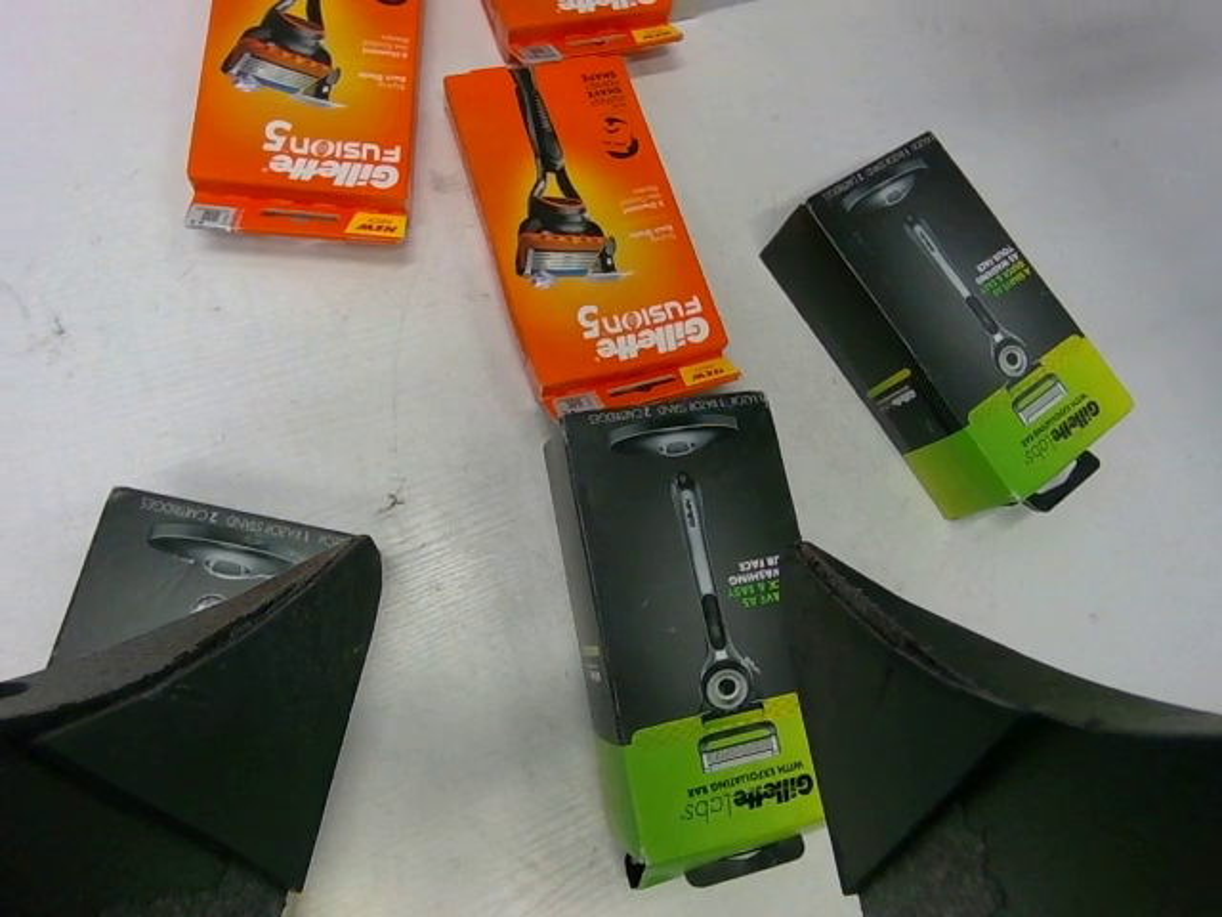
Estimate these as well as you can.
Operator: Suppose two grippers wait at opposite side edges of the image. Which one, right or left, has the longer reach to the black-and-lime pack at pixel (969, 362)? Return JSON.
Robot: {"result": "left"}
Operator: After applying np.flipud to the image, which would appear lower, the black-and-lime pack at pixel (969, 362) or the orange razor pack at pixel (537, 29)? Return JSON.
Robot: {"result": "the orange razor pack"}
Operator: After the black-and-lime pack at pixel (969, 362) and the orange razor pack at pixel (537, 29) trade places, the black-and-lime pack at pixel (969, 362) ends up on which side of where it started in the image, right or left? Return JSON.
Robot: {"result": "left"}
